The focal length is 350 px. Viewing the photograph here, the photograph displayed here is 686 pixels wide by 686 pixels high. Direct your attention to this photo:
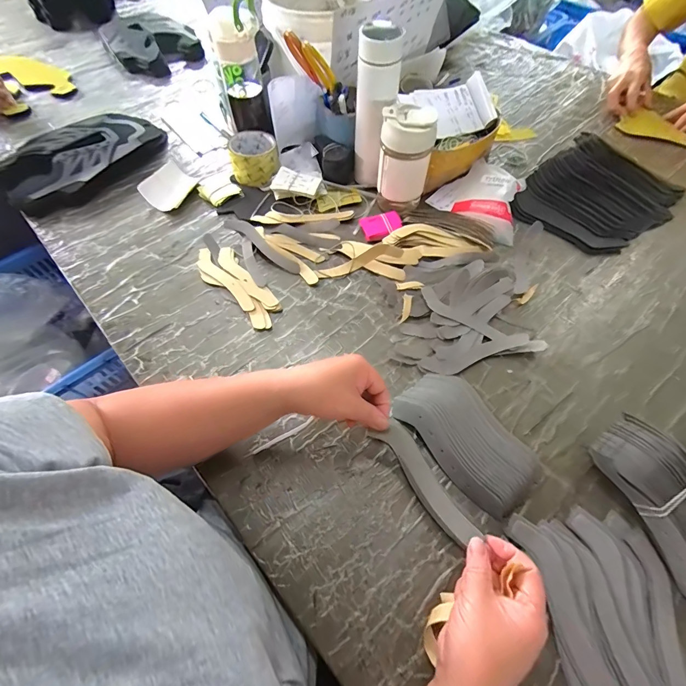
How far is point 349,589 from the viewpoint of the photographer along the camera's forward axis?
1.149ft

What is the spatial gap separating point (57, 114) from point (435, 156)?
874 millimetres

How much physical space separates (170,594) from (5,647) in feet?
0.270

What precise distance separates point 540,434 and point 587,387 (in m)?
0.103

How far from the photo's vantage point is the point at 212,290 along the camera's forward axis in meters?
0.539

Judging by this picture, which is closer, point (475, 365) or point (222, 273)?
point (475, 365)

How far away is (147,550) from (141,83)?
105.8cm

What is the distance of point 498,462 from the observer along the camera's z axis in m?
0.395

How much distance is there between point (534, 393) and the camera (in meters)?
0.457

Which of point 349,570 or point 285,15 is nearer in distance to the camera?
point 349,570

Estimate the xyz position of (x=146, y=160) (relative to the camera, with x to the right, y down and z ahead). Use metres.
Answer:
(-0.393, -0.364, 0.691)

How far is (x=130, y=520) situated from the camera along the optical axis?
0.243 meters

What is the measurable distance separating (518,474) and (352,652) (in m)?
0.245

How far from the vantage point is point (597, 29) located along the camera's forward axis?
3.983 feet

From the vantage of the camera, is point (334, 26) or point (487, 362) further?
point (334, 26)

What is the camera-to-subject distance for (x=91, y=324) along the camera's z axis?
37.95 inches

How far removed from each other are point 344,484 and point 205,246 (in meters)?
0.445

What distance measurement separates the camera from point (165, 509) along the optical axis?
266mm

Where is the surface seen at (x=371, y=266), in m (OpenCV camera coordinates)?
(0.046, -0.123, 0.556)

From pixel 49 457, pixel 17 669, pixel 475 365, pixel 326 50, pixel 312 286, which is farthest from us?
pixel 326 50

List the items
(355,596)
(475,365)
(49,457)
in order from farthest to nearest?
1. (475,365)
2. (355,596)
3. (49,457)

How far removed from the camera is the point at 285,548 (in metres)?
0.368

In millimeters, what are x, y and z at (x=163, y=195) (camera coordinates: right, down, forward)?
(-341, -280, 656)
